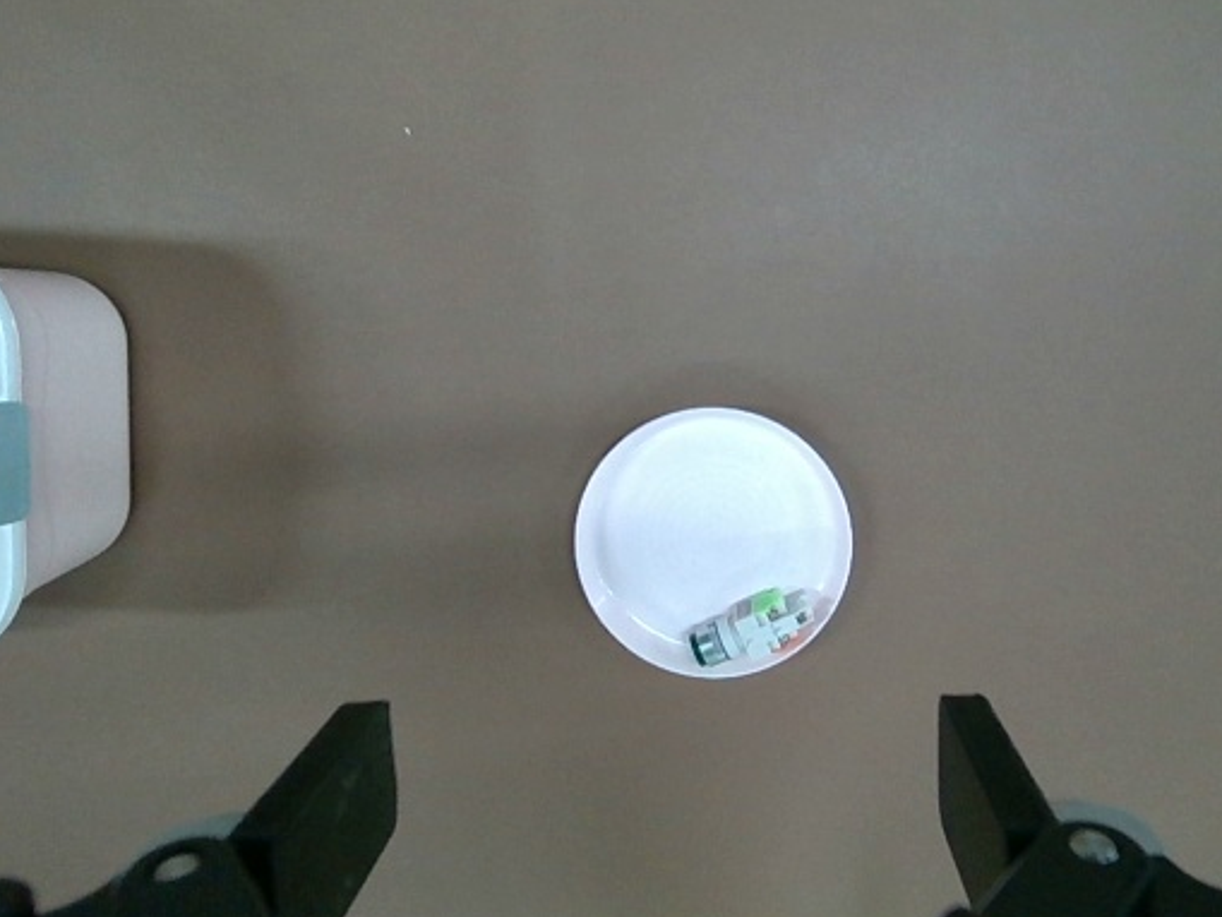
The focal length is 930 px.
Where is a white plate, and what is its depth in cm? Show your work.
Location: (709, 507)
Edge pixels: (574, 543), (851, 543)
Span in pixels = 851 - 574 = 277 px
Physical span ≈ 18.5 cm
Distance = focal length · physical span / span in pixels = 930 · 18.5 / 277 = 62.1 cm
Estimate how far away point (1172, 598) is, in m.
0.631
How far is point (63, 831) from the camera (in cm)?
66.2
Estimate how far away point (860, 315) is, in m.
0.616
